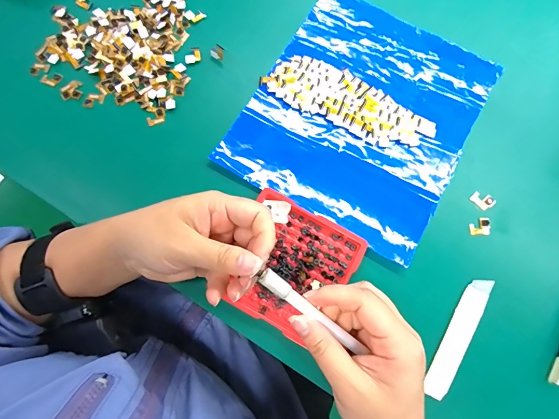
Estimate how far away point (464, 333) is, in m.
0.273
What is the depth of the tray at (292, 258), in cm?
28.4
